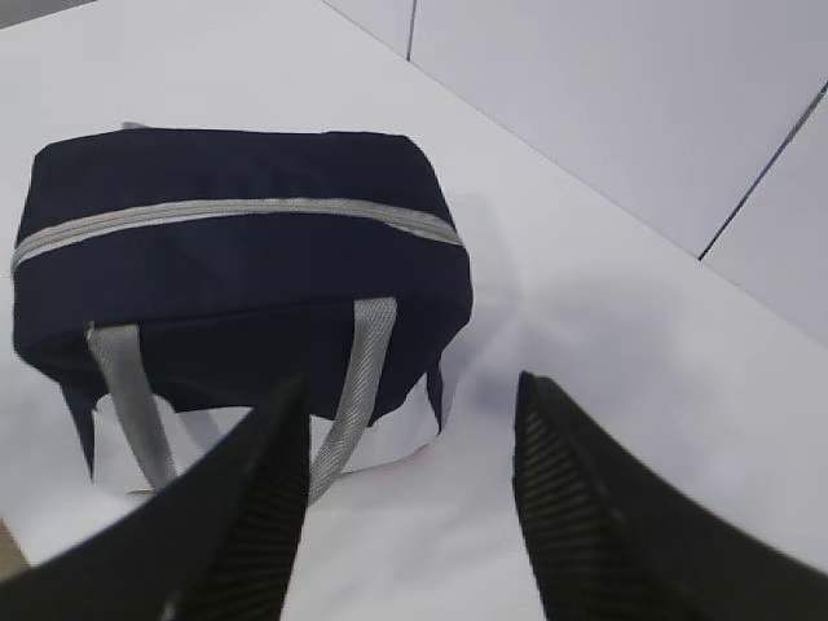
Compared with the fingertips, the lunch bag near (232, 273) sits off to the side by 7.5 centimetres left.
Along where the gripper points, the separation between its tips and the lunch bag near (232, 273) is 15.6 centimetres.
